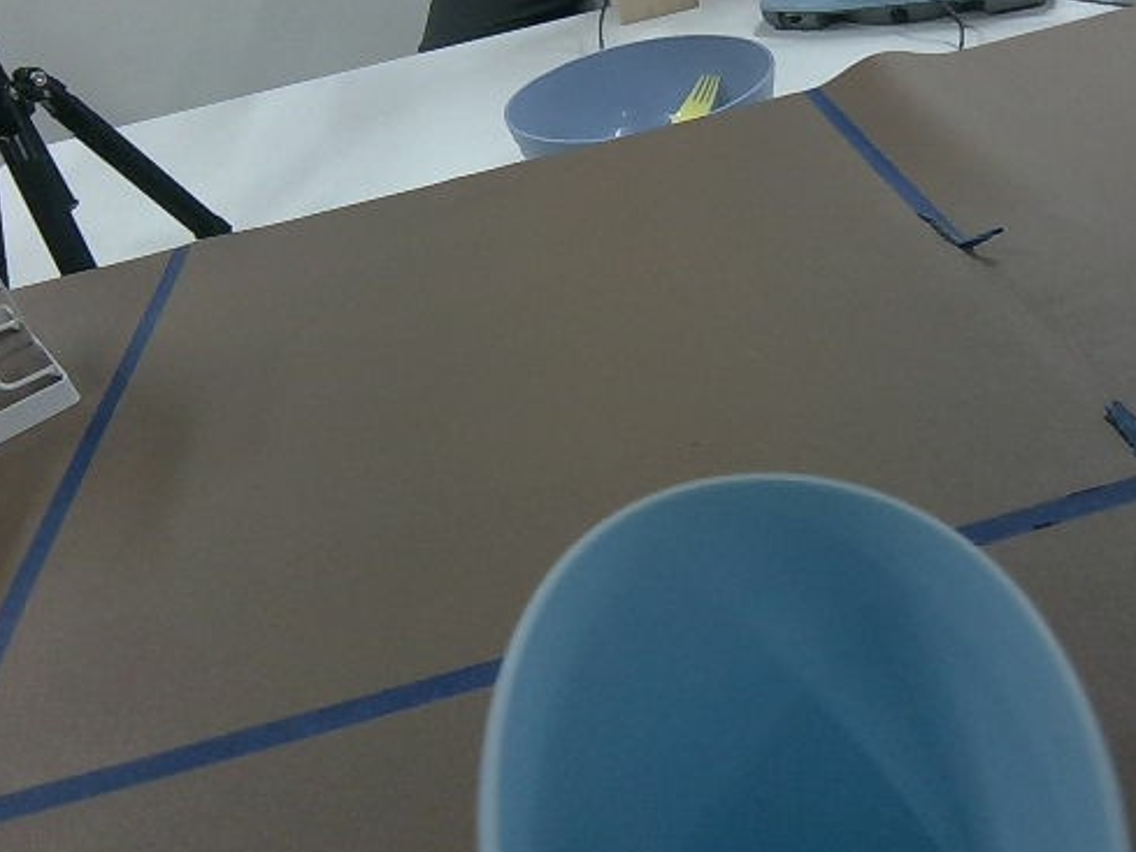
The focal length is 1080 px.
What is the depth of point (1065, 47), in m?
0.67
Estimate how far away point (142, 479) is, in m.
0.46
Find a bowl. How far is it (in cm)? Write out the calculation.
Location: (614, 91)
Edges: (506, 120), (770, 54)
Apparent size = sqrt((770 - 506)^2 + (120 - 54)^2) = 272 px
Real size: about 19.6 cm
Distance from the camera = focal length * real size / apparent size = 1080 * 19.6 / 272 = 77.8 cm
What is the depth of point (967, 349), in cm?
42.7
